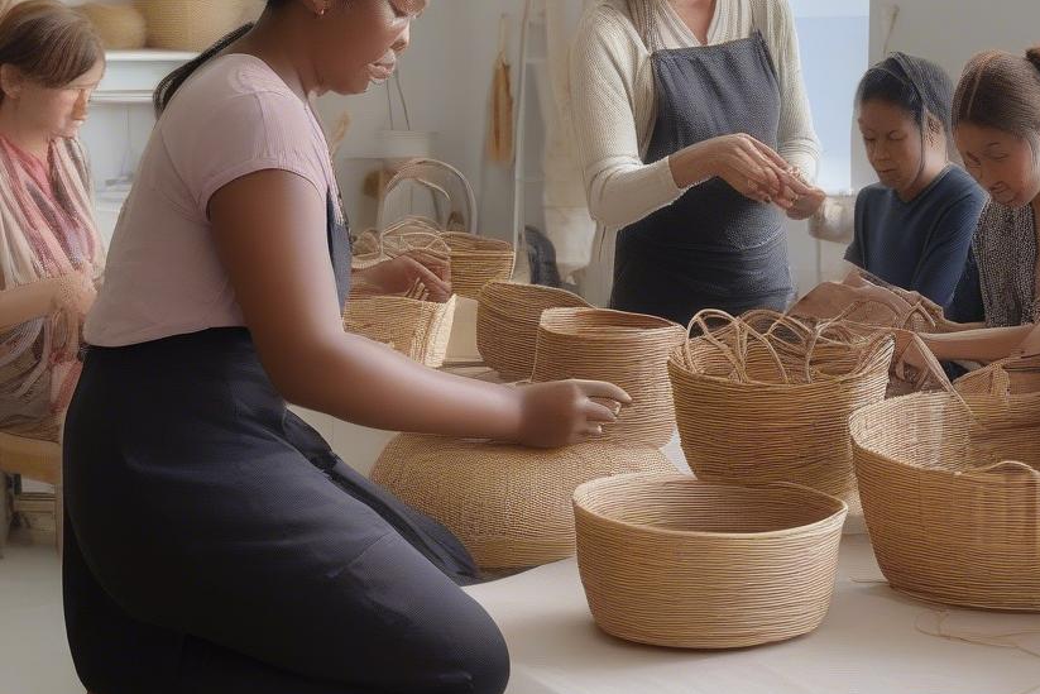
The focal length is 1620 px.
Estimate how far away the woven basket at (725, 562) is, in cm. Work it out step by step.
Opposite edges: (576, 551), (836, 579)
True size ≈ 29.6 cm
Size in pixels = √((836 - 576)² + (579 - 551)²) = 262 px
Distance from the camera = focal length × true size / size in pixels = 1620 × 29.6 / 262 = 183.0 cm
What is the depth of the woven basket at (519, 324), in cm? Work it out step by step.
Opposite edges: (476, 304), (586, 304)
True size ≈ 20.5 cm
Size in pixels = 586 - 476 = 110 px
Distance from the camera = focal length × true size / size in pixels = 1620 × 20.5 / 110 = 301.9 cm
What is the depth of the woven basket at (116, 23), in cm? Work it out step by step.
Opposite edges: (80, 11), (139, 11)
True size ≈ 23.3 cm
Size in pixels = 139 - 80 = 59 px
Distance from the camera = focal length × true size / size in pixels = 1620 × 23.3 / 59 = 639.8 cm
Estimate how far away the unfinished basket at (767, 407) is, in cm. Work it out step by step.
Opposite edges: (671, 390), (887, 390)
True size ≈ 29.5 cm
Size in pixels = 887 - 671 = 216 px
Distance from the camera = focal length × true size / size in pixels = 1620 × 29.5 / 216 = 221.2 cm
